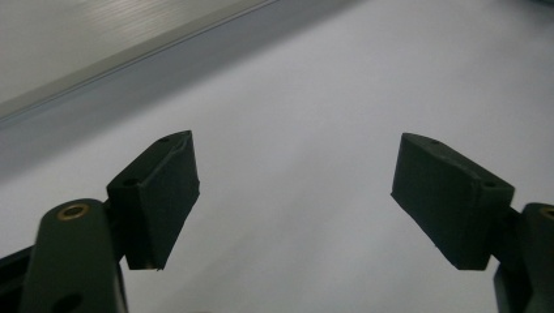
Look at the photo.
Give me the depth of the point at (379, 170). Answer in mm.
The camera is 187 millimeters from the point at (379, 170).
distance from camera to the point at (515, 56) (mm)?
The depth is 248 millimeters.
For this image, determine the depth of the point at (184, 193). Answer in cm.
The point at (184, 193) sits about 9.6 centimeters away.
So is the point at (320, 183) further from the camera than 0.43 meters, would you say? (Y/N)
N.
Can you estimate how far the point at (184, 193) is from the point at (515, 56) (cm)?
The distance is about 30.3 centimeters.
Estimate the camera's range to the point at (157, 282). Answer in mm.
147 millimeters from the camera.
